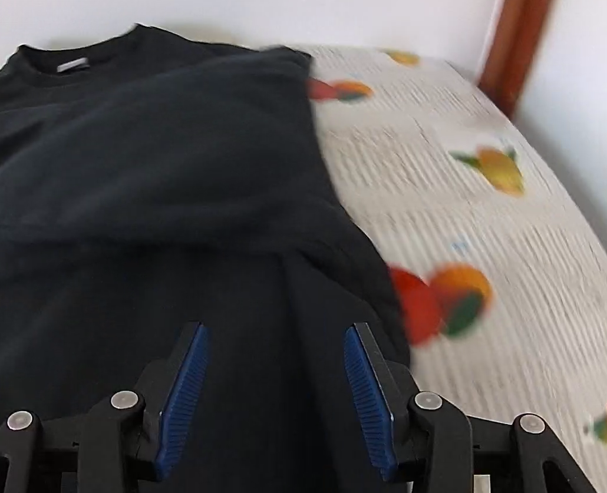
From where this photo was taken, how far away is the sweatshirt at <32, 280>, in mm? 166
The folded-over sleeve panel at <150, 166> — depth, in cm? 18.9
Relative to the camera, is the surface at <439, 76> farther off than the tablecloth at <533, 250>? yes
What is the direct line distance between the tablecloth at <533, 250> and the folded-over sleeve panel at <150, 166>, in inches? 10.9
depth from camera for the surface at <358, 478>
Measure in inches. 4.9
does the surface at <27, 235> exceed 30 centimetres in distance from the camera no
